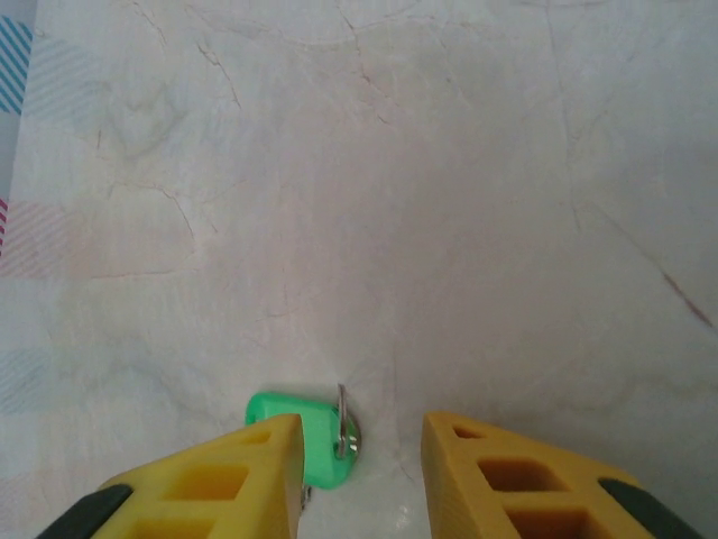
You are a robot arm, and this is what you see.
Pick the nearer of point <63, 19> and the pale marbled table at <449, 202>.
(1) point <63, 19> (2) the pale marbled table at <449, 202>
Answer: 2
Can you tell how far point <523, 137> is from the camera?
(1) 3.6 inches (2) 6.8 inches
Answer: 1
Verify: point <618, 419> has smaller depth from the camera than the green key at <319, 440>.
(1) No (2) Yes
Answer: 2
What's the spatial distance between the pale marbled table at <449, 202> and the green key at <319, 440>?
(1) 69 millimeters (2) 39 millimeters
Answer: 1
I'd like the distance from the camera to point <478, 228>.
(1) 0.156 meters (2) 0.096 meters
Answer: 2
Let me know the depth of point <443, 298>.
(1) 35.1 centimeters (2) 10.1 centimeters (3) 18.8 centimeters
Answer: 2
